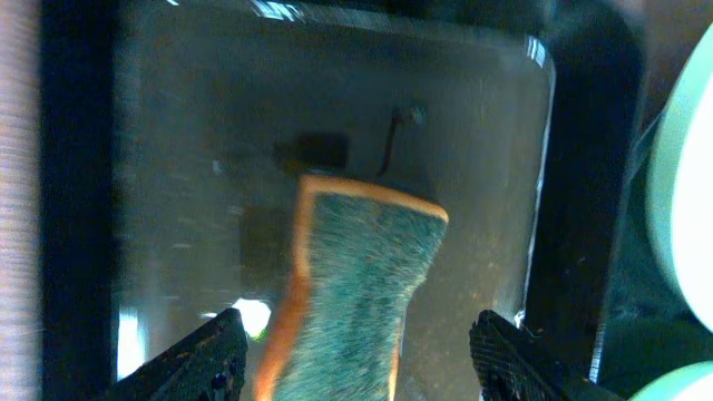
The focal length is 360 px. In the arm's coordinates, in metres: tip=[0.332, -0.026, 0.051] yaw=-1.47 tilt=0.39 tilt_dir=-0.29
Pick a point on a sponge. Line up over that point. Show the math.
Sponge: pixel (370, 230)
Going straight down, the gripper lands at: (343, 287)
Offset right in the image ≈ 0.009 m
Offset up in the image ≈ 0.020 m
Image right, in the arm's axes = (cos(yaw), sin(yaw)) = (cos(-1.47), sin(-1.47)) = (0.101, -0.995)
Image up, in the arm's axes = (-sin(yaw), cos(yaw)) = (0.995, 0.101)
Move = offset right · image right + offset up · image up = 0.009 · (0.101, -0.995) + 0.020 · (0.995, 0.101) = (0.021, -0.007) m
New position = tip + move = (0.332, -0.026) + (0.021, -0.007) = (0.353, -0.033) m
Distance to move = √(0.021² + (-0.007)²) = 0.022 m
Lined up before moving (within 0.02 m)? 0.022 ≥ 0.02, so no
